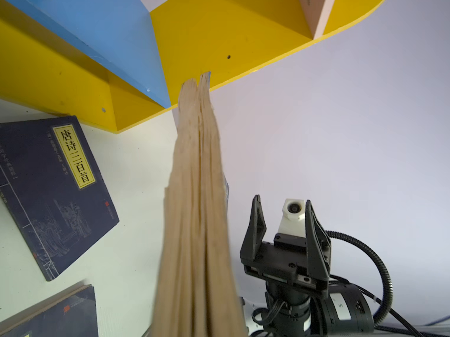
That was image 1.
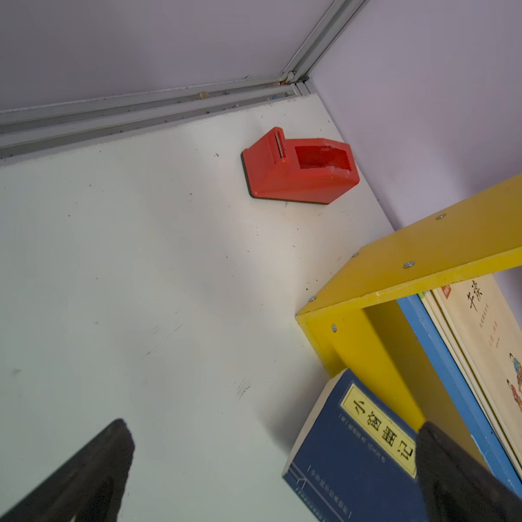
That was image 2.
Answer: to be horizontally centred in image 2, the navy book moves left.
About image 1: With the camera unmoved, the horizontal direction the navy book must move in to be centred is right.
